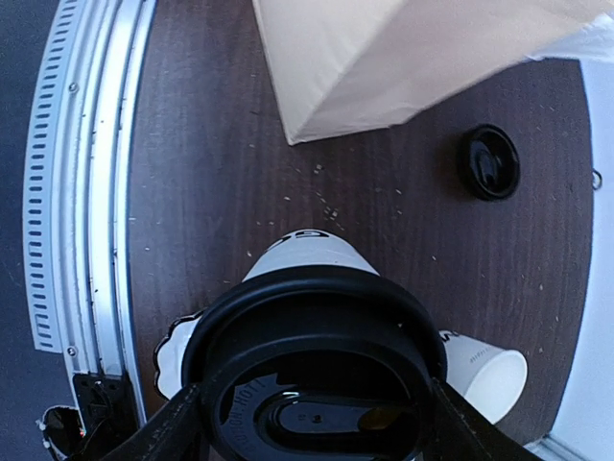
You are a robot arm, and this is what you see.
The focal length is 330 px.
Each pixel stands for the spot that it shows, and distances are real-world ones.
<question>how far apart pixel column 254, row 12 and pixel column 112, row 413</question>
<answer>18.3in</answer>
<question>Which is closer to where the photo was taken from, pixel column 551, row 205 or pixel column 245, row 146?</question>
<answer>Pixel column 245, row 146</answer>
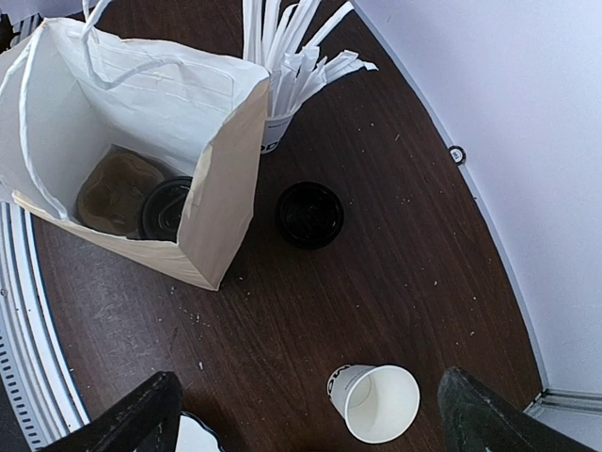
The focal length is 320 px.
<question>how far apart pixel column 126, row 15 and pixel column 35, row 236</question>
<answer>18.2in</answer>
<question>Which is closer to where the photo was taken from, pixel column 35, row 236 or pixel column 520, row 265?</question>
<answer>Pixel column 35, row 236</answer>
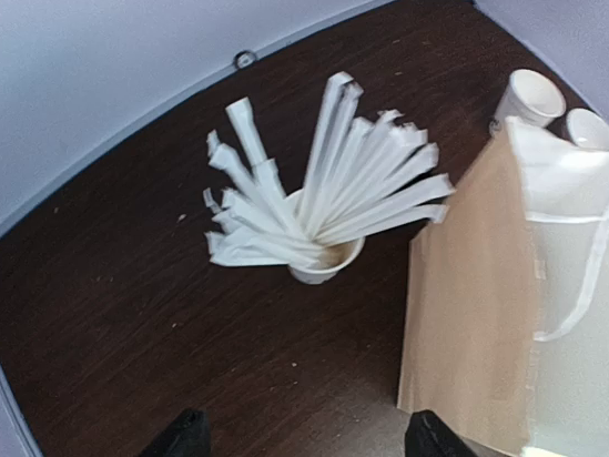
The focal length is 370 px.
<question>how far apart pixel column 170, row 262 and pixel column 508, row 186</question>
<answer>15.4in</answer>
<question>Which is closer to where the photo was taken from, pixel column 508, row 186 or pixel column 183, row 88?</question>
<answer>Pixel column 508, row 186</answer>
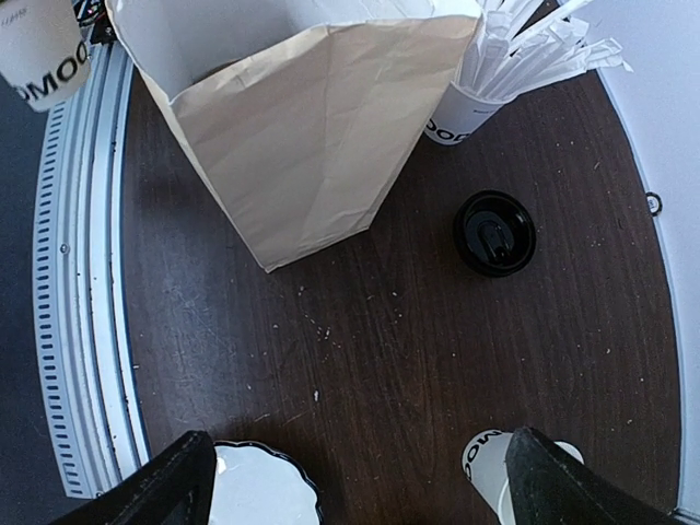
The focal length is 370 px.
<question>how far apart pixel column 464, row 303 and pixel column 429, row 235</question>
<answer>3.1in</answer>
<question>Which is closer to where the photo was taken from, pixel column 271, row 37 or pixel column 465, row 181?</question>
<answer>Pixel column 271, row 37</answer>
